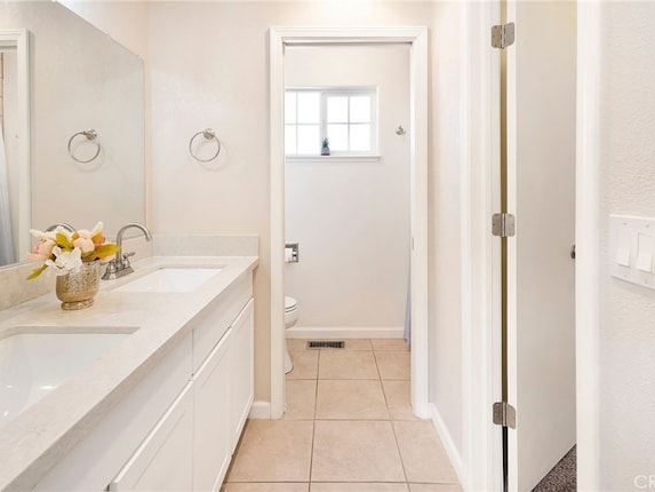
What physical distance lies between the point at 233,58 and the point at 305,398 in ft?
6.56

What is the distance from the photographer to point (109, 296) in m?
1.25

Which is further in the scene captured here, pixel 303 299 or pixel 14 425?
pixel 303 299

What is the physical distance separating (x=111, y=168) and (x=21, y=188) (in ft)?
1.77

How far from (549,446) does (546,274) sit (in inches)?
27.6

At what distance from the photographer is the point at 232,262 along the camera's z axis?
1.93m

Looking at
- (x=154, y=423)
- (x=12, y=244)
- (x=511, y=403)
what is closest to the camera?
(x=154, y=423)

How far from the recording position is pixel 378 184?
3170 millimetres

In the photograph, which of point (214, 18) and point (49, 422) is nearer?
point (49, 422)

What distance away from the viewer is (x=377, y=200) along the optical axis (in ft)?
10.4

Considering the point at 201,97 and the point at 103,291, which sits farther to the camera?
the point at 201,97

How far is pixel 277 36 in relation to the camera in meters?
1.94

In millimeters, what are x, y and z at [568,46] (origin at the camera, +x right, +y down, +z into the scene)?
(911, -753, 1370)

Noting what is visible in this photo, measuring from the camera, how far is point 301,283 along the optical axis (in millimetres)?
3242

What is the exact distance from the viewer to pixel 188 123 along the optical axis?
203 centimetres

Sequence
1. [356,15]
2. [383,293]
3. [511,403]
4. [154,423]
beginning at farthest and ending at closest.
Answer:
[383,293], [356,15], [511,403], [154,423]

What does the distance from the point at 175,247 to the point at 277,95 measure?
1.00 metres

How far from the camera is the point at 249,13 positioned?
1982mm

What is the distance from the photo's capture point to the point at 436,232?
6.33ft

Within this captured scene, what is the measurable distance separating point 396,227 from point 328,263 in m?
0.67

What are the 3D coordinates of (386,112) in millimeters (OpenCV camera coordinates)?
(511, -1143, 3125)

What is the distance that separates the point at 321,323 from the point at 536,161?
2315 mm

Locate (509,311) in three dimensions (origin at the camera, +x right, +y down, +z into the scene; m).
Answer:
(0.67, 0.24, 1.33)
